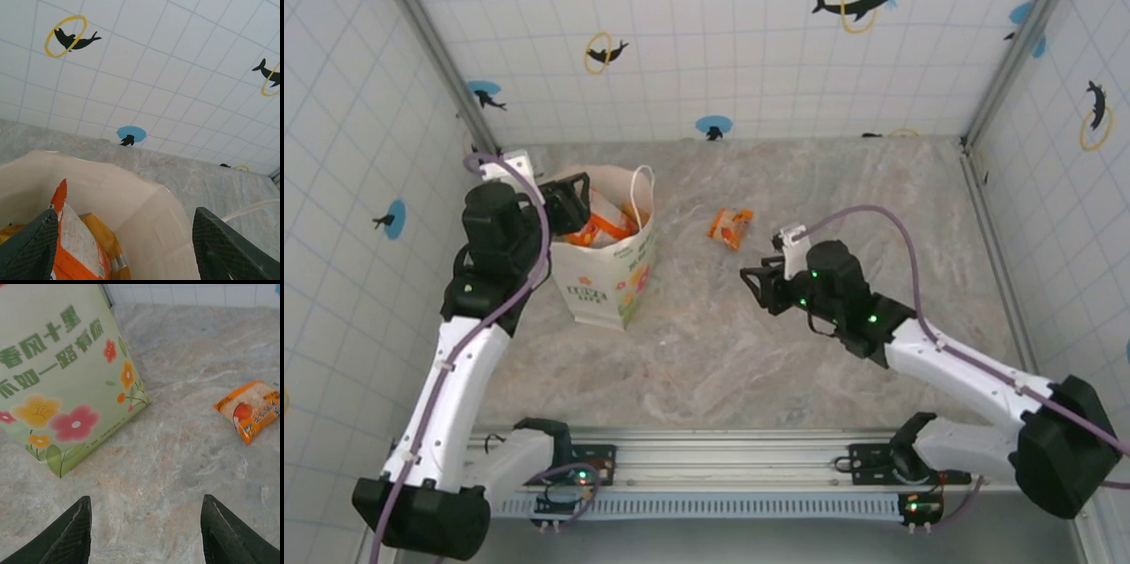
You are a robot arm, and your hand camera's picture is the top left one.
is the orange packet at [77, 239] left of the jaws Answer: Yes.
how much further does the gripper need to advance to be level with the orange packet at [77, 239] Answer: 7.9 cm.
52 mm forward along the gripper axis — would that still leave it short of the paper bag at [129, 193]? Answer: Yes.
